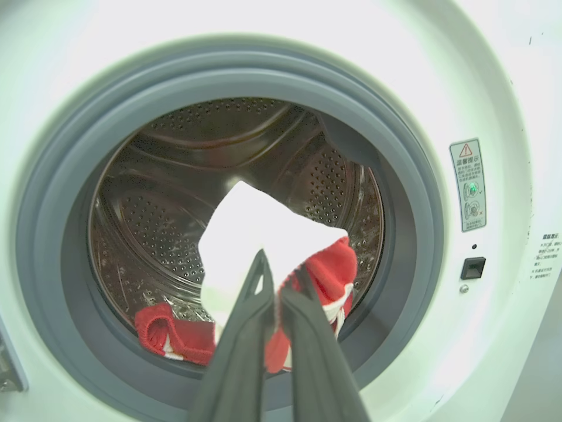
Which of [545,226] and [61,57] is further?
[545,226]

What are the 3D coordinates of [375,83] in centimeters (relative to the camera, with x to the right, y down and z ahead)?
(6.0, -8.1, 17.7)

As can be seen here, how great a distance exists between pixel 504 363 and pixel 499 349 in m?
0.025

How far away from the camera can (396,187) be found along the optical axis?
0.722 feet

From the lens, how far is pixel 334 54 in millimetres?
165

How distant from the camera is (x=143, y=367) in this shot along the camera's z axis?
0.252 m

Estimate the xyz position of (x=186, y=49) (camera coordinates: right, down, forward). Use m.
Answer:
(-0.051, -0.087, 0.151)

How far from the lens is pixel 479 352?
0.266 metres

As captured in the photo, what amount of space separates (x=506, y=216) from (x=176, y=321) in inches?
12.48

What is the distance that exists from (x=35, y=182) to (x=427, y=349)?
0.331m

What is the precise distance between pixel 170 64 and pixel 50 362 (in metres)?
0.212

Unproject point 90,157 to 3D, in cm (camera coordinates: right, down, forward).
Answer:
(-10.5, -2.9, 15.6)

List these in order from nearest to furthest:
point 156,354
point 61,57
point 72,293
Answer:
point 61,57, point 72,293, point 156,354

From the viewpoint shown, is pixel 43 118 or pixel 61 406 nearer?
pixel 43 118

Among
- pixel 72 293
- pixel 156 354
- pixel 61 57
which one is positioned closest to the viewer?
pixel 61 57

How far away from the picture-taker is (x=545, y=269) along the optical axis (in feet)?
0.803

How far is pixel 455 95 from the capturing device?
19.0 cm

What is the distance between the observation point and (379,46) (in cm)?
16.8

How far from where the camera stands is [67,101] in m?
0.147

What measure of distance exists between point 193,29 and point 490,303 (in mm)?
322

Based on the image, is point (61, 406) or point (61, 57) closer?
point (61, 57)

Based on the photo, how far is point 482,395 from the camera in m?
0.285

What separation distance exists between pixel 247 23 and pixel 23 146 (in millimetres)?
137
